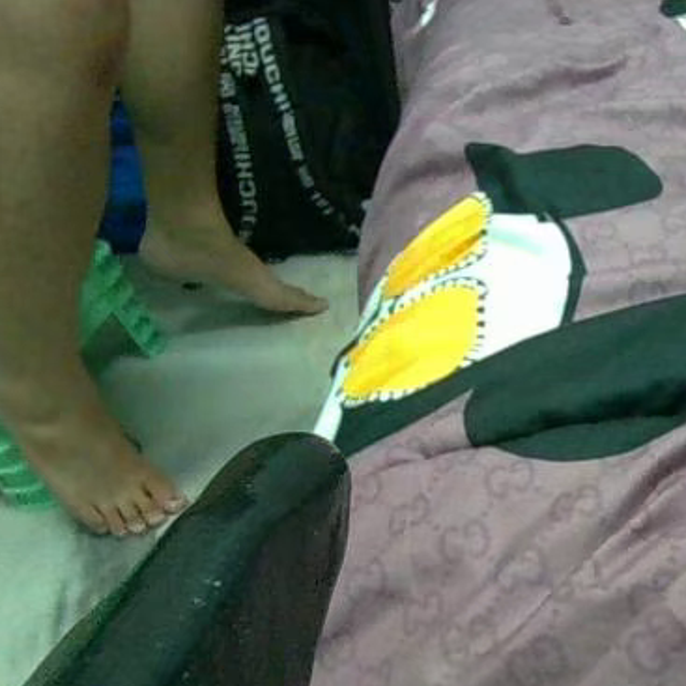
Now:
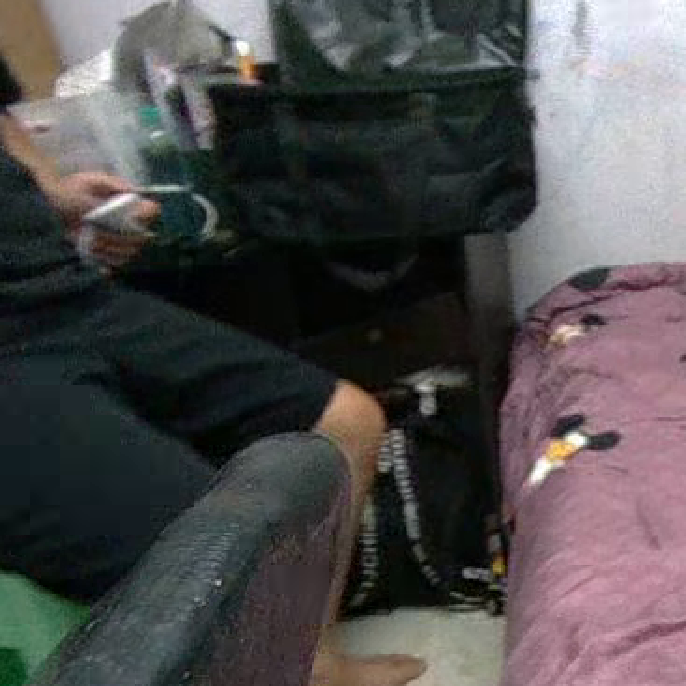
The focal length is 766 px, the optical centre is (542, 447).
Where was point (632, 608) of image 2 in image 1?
[535, 61]
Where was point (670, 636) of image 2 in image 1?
[581, 87]
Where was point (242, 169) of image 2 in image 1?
out of view
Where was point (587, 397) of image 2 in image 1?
out of view
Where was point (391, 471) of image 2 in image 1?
[260, 74]
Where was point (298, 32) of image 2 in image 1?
out of view
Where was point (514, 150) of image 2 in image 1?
out of view
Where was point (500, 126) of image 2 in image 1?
out of view
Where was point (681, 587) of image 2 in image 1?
[597, 50]
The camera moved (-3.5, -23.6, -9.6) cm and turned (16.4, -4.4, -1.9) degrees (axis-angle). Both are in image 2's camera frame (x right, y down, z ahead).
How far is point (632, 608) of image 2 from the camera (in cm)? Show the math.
Same point in image 1: (535, 61)
Lens distortion: small
With the camera's turn undone = (535, 61) rotated by (-16.4, 4.4, 1.9) degrees = (600, 307)
Parallax in y = 307 - 608 = -301 px
Pixels from centre = 307 - 447 = -140 px
Depth = (focal length * move down - pixels from centre * move ahead) / parallax = (766 * (-23.6) - (-140) * (-9.6)) / (-301) = (-18077.6 - 1344) / (-301) = -19421.6 / (-301) = 64.5 cm
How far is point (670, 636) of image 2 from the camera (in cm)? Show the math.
Same point in image 1: (581, 87)
Lens distortion: small
With the camera's turn undone = (581, 87) rotated by (-16.4, 4.4, 1.9) degrees = (642, 330)
Parallax in y = 330 - 636 = -306 px
Pixels from centre = 330 - 447 = -117 px
Depth = (focal length * move down - pixels from centre * move ahead) / parallax = (766 * (-23.6) - (-117) * (-9.6)) / (-306) = (-18077.6 - 1123.2) / (-306) = -19200.8 / (-306) = 62.7 cm
